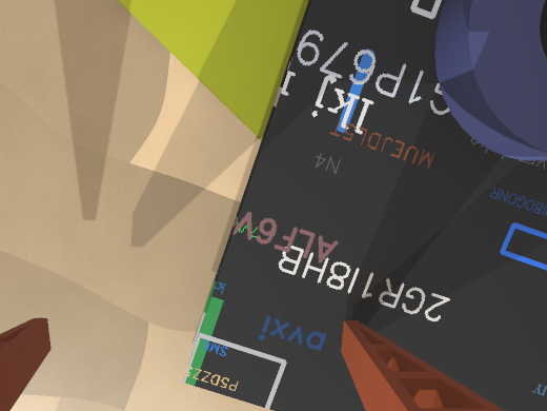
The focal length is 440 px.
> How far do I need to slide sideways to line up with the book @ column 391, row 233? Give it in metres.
My estimate is 0.063 m right.
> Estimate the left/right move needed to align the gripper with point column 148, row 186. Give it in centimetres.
Should be 1.9 cm left.
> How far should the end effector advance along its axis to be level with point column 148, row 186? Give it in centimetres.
Roughly 3.6 cm ahead of the tips.
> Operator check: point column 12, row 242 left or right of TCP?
Should be left.
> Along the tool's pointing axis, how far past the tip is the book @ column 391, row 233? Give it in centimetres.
Looks like 0.8 cm.
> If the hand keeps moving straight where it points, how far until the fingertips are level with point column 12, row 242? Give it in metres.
Point column 12, row 242: 0.034 m.
